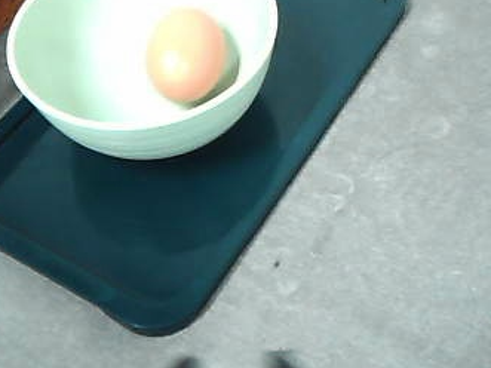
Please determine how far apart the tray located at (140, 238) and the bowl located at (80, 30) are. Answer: Around 12.4 cm
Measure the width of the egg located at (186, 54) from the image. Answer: Around 4.1 cm
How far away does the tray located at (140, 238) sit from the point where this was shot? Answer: Around 33.5 cm
